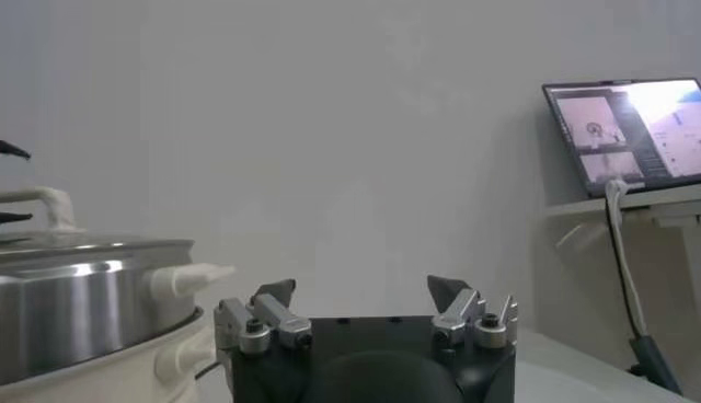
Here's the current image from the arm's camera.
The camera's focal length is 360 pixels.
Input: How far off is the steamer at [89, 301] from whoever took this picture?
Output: 23.6 cm
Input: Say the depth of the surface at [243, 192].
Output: 64.4 cm
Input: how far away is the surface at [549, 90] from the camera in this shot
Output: 69.2 cm
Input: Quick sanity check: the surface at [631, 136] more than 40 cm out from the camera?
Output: yes
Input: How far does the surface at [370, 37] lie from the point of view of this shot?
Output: 69.0 cm
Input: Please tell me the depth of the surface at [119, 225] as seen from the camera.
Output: 62.3 cm
